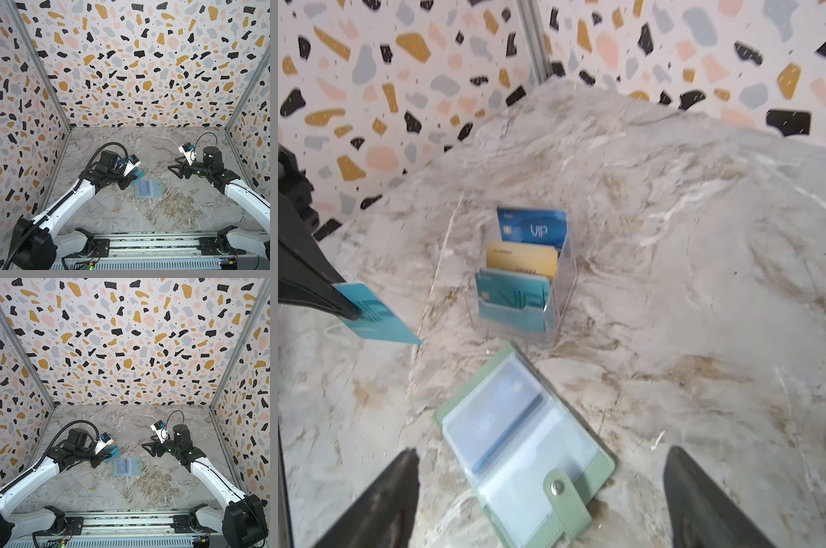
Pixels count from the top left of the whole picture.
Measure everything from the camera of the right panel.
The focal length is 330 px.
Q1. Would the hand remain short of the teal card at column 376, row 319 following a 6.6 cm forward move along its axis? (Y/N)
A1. Y

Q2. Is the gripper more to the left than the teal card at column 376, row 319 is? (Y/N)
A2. N

